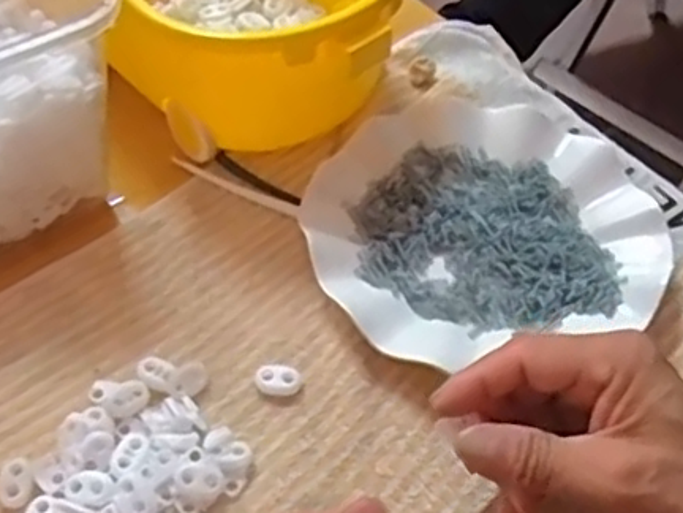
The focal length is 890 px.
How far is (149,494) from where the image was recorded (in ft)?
1.27

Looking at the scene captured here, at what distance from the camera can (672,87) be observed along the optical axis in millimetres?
1490

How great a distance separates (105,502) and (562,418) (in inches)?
7.90

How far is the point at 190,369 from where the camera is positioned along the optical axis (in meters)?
0.43

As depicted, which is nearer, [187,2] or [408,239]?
[408,239]

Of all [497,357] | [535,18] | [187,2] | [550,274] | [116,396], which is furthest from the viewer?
[535,18]

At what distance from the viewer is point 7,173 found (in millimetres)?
426

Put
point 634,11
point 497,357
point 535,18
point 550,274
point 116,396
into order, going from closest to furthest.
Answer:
point 497,357
point 116,396
point 550,274
point 535,18
point 634,11

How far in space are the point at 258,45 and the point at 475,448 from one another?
0.730 feet

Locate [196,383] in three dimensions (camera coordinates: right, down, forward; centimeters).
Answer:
(-7.1, 6.2, 43.0)

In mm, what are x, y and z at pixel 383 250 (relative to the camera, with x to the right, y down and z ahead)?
(22, -3, 473)

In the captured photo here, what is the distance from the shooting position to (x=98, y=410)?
1.368 feet

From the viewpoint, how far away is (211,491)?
0.39 m

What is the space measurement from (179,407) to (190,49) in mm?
179

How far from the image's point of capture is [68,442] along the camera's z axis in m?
0.40

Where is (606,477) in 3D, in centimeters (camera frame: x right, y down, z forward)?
(9.7, 8.1, 32.8)

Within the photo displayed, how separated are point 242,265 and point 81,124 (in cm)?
11.2

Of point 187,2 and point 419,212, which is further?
point 187,2

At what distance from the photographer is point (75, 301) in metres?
0.45

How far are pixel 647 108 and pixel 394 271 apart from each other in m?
1.19

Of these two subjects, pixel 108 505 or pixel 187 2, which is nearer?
pixel 108 505

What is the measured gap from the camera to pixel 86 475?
392 millimetres

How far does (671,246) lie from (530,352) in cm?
15.9
